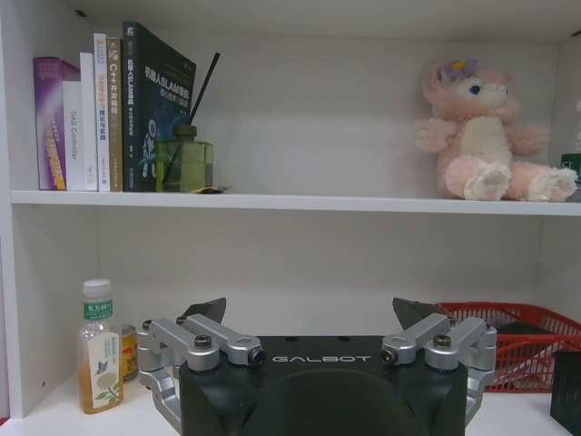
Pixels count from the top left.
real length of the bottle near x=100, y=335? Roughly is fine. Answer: Lengthwise, the bottle near x=100, y=335 comes in at around 0.21 meters.
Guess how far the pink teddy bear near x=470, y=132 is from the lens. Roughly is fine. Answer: The camera is separated from the pink teddy bear near x=470, y=132 by 0.64 meters.
